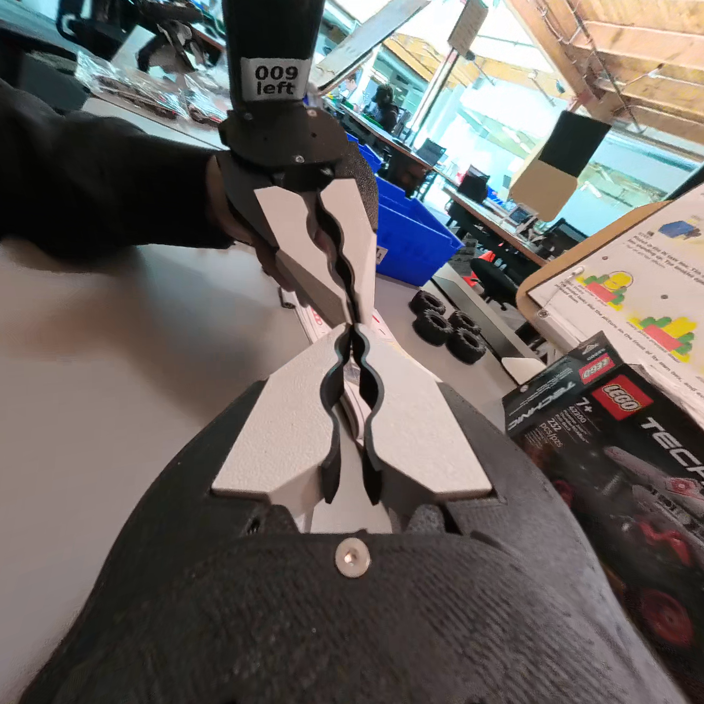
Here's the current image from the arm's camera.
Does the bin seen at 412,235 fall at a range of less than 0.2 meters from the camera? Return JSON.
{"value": false}

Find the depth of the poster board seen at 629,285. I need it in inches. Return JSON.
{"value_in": 15.1}

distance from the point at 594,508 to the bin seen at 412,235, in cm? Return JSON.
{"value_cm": 40.5}

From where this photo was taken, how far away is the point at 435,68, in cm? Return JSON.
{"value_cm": 476.2}

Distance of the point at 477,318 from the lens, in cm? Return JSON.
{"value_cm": 60.6}

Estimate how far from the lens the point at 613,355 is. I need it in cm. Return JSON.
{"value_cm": 28.0}

